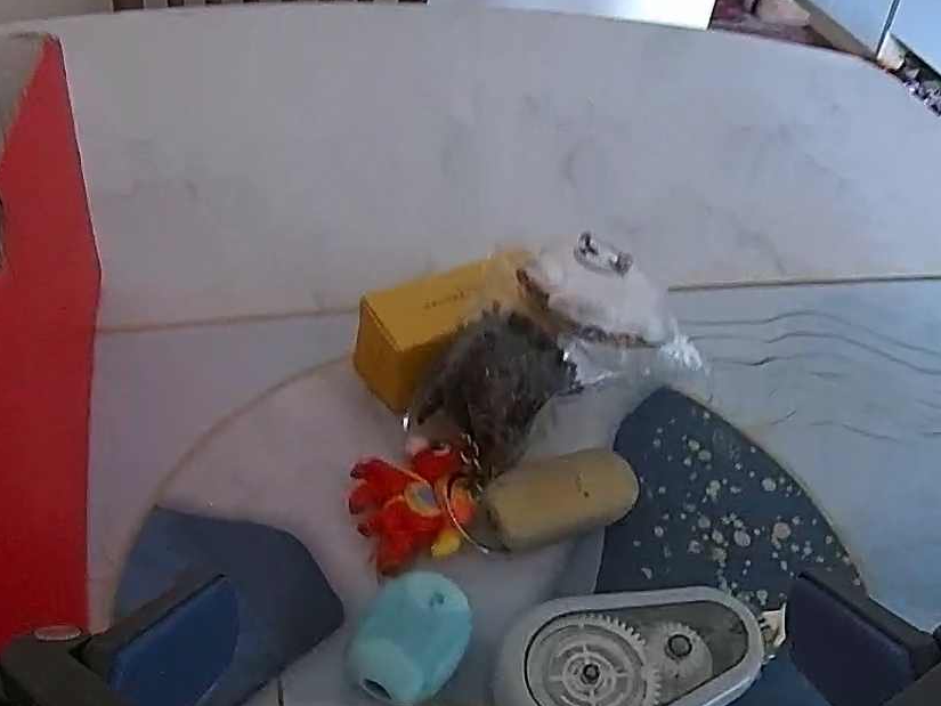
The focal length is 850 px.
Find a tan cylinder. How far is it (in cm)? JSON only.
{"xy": [564, 487], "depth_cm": 26.7}
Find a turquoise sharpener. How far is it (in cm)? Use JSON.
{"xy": [408, 641], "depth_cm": 22.0}
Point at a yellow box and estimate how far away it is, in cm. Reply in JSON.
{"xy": [424, 324], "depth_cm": 28.8}
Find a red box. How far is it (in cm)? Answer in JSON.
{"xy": [8, 343], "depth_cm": 18.4}
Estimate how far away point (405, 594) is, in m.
0.230
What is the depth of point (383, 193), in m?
0.391
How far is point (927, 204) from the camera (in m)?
0.481
